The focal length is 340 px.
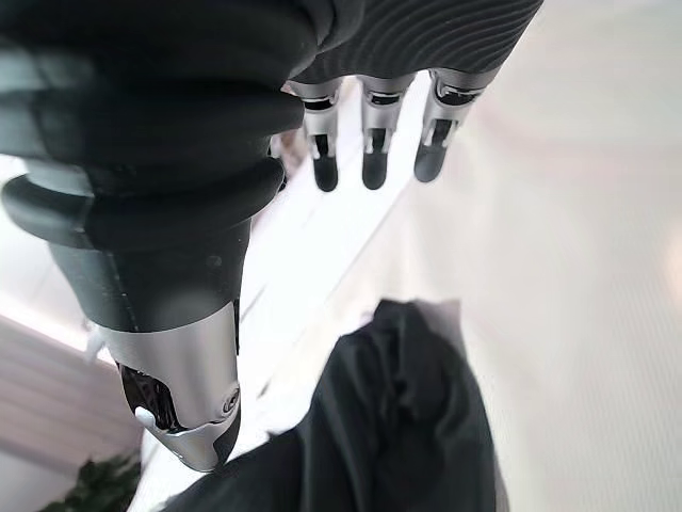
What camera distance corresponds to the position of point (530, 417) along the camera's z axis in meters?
0.21

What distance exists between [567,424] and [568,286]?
0.09 meters

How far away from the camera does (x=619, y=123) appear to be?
0.788 ft

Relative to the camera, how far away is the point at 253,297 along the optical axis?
623 mm

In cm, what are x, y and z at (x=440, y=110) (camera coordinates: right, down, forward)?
(4.5, -6.3, 13.2)

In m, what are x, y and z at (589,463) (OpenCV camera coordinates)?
(0.141, 0.102, 0.178)

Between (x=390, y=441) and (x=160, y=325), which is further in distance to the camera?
(x=390, y=441)

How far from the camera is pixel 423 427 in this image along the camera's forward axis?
236mm

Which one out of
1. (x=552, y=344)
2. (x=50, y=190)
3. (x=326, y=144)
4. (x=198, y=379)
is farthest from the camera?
(x=552, y=344)

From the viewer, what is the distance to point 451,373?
0.823ft

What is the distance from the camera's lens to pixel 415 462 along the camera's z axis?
22.4cm

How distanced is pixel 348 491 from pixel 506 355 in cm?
13.8

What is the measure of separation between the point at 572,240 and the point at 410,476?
19.2cm

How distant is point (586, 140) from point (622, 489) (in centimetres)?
23.1

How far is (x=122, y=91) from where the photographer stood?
4.1 centimetres

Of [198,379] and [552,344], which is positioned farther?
[552,344]

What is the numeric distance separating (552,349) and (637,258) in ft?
0.24

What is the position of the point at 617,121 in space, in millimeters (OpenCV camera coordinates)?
(211, -109, 242)

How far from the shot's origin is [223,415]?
0.08 m

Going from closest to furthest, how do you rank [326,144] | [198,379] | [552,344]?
[198,379]
[326,144]
[552,344]

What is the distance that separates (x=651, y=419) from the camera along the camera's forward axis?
6.64 inches

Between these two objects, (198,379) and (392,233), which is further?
(392,233)

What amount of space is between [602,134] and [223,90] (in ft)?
0.99
